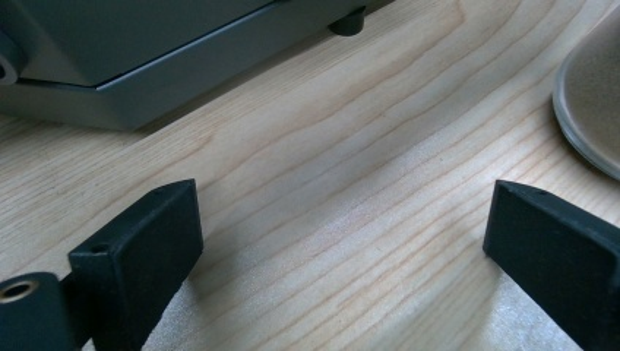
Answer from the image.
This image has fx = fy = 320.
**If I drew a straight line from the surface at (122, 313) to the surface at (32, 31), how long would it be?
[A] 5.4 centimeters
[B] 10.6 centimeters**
B

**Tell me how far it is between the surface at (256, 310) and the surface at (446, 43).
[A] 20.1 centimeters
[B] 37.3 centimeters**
A

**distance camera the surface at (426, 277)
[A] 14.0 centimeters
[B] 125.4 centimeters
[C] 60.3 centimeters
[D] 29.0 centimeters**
A

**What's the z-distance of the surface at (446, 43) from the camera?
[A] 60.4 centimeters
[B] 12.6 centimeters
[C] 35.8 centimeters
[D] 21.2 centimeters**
D

